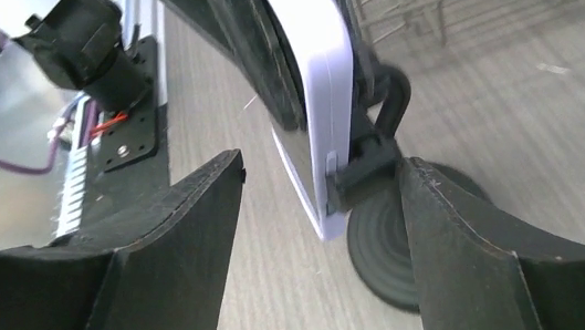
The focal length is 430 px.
Q1. side-to-side offset of the phone from fingertips
Use millimetres. Digits only. Positive means right.
A1. -2

Q2. depth from camera for the phone
Use millimetres. Digits only.
A2. 88

